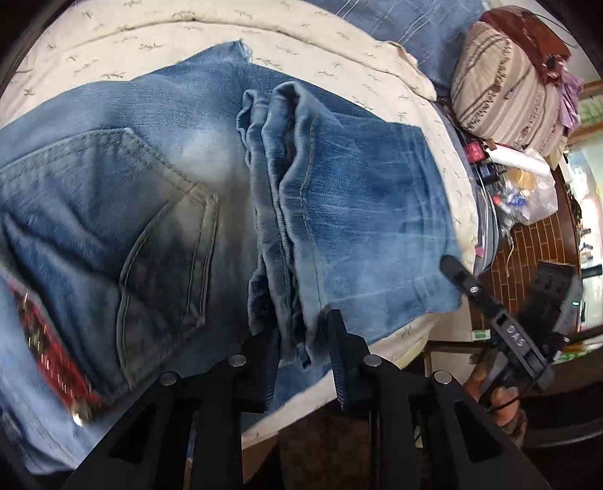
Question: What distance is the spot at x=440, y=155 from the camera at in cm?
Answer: 28.5 cm

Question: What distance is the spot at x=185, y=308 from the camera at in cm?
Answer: 10.2 cm

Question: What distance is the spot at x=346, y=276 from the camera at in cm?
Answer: 14.1 cm

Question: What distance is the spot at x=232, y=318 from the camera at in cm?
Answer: 11.4 cm

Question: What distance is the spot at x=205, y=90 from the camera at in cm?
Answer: 11.3 cm

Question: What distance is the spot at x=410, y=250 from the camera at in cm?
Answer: 17.8 cm

